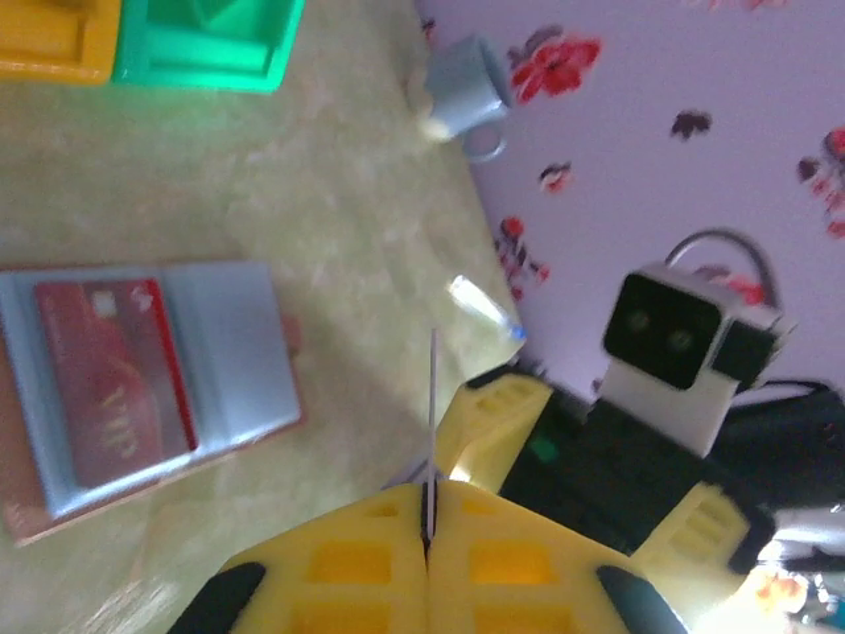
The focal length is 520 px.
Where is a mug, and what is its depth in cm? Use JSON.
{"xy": [470, 83], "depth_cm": 53.0}
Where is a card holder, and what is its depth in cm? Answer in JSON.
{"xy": [244, 365], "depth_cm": 27.9}
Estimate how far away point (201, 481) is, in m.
0.255
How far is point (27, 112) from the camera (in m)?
0.229
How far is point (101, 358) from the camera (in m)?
0.219
